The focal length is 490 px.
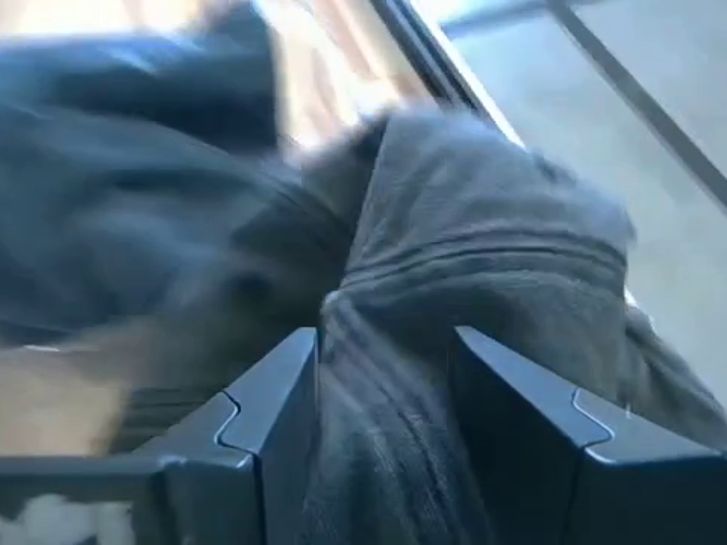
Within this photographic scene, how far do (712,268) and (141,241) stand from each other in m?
1.65

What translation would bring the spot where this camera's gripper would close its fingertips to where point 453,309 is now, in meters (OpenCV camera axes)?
(0.015, -0.009, 0.015)

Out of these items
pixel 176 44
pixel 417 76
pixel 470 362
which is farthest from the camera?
pixel 417 76

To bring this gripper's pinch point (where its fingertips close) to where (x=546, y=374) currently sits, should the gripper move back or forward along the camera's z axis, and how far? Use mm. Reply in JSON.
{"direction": "back", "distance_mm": 27}

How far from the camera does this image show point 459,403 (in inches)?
4.05

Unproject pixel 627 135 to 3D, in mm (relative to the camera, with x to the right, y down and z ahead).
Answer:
(873, -454, 1654)

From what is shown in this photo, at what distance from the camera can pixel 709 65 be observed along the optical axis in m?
1.83

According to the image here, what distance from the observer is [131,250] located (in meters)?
0.21

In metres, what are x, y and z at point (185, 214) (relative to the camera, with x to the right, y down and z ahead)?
(-0.081, -0.026, 0.221)

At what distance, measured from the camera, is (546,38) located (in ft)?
6.09

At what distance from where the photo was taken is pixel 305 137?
0.38m

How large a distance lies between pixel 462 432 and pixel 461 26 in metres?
2.03

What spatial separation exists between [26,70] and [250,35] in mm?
108

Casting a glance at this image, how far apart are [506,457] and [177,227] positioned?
7.06 inches

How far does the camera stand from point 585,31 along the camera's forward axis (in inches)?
74.28

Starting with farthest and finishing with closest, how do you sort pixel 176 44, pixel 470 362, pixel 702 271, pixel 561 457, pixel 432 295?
pixel 702 271, pixel 176 44, pixel 432 295, pixel 470 362, pixel 561 457

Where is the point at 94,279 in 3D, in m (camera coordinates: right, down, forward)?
(-0.121, 0.003, 0.217)

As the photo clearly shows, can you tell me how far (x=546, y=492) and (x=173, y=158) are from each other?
21.0cm

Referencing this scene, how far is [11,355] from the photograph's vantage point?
286mm

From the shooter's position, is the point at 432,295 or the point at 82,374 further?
the point at 82,374

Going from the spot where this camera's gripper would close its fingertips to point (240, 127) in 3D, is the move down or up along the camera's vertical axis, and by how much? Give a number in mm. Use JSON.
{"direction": "up", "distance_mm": 94}

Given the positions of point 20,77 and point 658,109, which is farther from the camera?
point 658,109

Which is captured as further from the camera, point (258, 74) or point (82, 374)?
point (82, 374)

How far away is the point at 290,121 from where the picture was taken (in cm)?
38.3

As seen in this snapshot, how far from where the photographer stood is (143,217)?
21.7 centimetres

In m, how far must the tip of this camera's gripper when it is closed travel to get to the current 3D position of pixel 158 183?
0.16

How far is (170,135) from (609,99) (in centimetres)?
184.3
